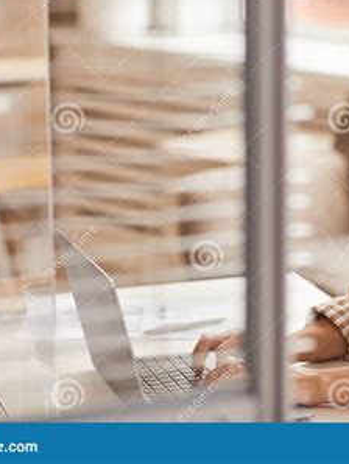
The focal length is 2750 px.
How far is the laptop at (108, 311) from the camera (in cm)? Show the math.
Opposite edges: (54, 236), (199, 380)
Physical size ~ 22.2 cm
Apparent size = sqrt((199 - 54)**2 + (380 - 236)**2) = 204 px
Distance from the camera = focal length * physical size / apparent size = 2750 * 22.2 / 204 = 299.3 cm
